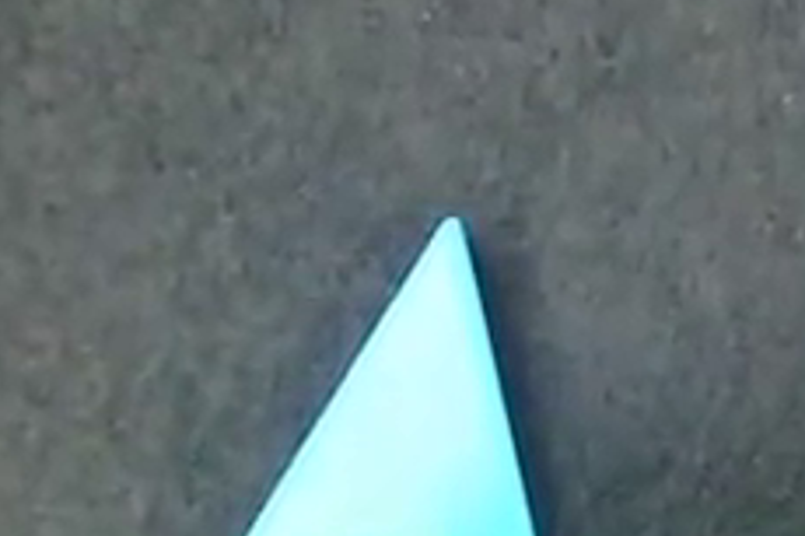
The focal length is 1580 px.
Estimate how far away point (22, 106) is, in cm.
14.2
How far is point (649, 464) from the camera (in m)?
0.146
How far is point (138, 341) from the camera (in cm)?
14.3
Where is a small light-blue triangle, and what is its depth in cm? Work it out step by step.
Position in the image: (414, 432)
Edges: (338, 387), (531, 508)
Apparent size = √((531 - 338)² + (508 - 387)²) = 228 px
Physical size ≈ 2.0 cm
Depth = focal length × physical size / apparent size = 1580 × 2.0 / 228 = 13.9 cm
